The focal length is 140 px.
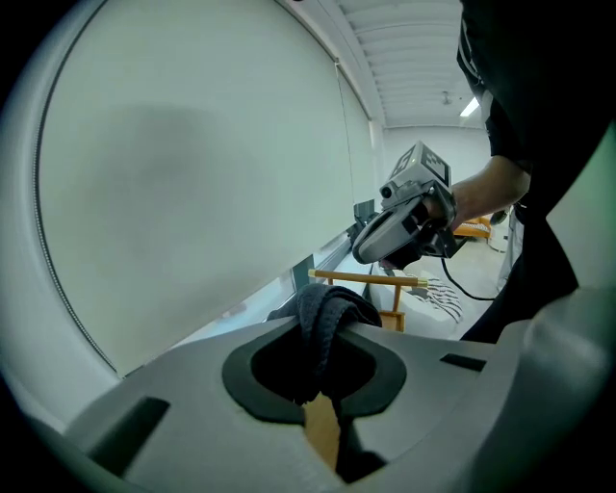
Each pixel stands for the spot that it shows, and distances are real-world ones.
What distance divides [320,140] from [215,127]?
2.205 feet

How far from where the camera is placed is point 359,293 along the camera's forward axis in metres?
1.005

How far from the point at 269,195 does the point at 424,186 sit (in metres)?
0.486

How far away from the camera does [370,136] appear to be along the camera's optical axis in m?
2.287

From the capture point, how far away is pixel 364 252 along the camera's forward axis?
154 millimetres

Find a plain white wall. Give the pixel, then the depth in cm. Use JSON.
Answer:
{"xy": [192, 192], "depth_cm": 30.4}

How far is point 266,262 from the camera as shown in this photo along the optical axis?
20.85 inches

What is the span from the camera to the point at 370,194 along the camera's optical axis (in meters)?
2.103

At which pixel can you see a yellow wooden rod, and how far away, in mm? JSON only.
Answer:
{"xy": [371, 280], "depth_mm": 434}

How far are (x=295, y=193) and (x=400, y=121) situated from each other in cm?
399.5

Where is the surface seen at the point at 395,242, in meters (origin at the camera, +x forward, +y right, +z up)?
(0.146, 0.097, 0.002)

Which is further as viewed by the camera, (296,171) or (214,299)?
(296,171)

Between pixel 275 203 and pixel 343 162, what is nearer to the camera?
pixel 275 203

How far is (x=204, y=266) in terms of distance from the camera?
34.6cm

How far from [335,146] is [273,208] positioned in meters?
0.833

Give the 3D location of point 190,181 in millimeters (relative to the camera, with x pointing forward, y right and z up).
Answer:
(296, -301, 160)

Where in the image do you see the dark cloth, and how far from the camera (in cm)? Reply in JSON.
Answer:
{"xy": [329, 306], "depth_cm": 8.9}

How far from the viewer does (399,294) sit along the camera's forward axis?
401 millimetres

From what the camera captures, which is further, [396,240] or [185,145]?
[185,145]

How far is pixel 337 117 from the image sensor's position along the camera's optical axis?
3.344 feet
